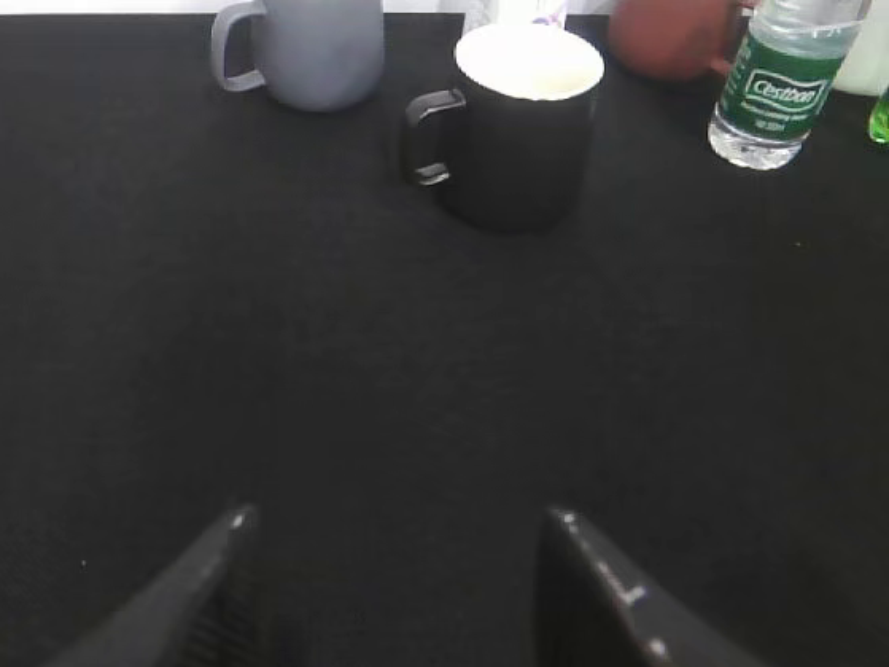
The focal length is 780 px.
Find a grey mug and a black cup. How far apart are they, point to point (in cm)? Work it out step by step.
Grey mug: pixel (318, 48), depth ≈ 50.0 cm
Black cup: pixel (504, 171), depth ≈ 44.3 cm
Difference in the image plane ≈ 14.2 cm
Depth difference = 50.0 - 44.3 = 5.7 cm
Distance = √(difference in the image plane² + depth difference²) = √(14.2² + 5.7²) = 15.3 cm
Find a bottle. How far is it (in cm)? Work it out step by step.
Location: (795, 46)
Edges: (739, 52), (828, 95)
Size in the image = √((828 - 739)² + (95 - 52)²) = 99 px
Real size ≈ 5.8 cm
Depth = focal length · real size / size in the image = 780 · 5.8 / 99 = 45.7 cm
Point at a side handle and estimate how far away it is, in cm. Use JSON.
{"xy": [438, 102], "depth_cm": 43.9}
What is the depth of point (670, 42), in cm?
56.1
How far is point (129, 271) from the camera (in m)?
0.416
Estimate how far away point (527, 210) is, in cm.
45.3
